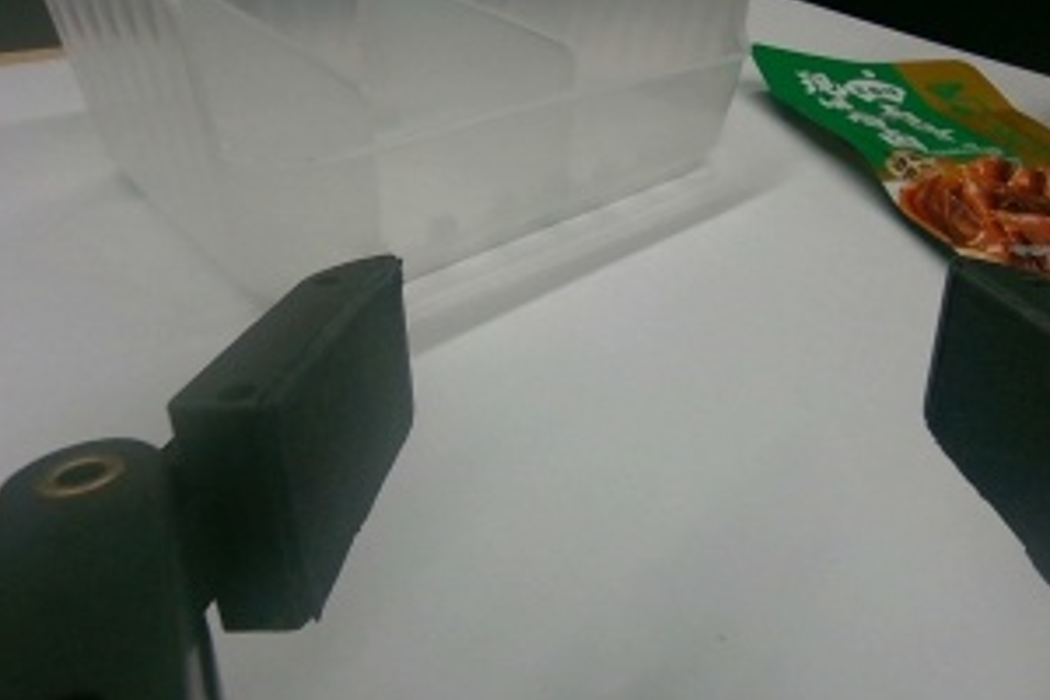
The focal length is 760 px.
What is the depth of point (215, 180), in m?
0.20
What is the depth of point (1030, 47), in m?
0.60
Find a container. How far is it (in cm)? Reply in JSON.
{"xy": [390, 78], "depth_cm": 31.7}
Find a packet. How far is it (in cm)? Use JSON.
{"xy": [1027, 204], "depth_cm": 32.5}
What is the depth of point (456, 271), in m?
0.25
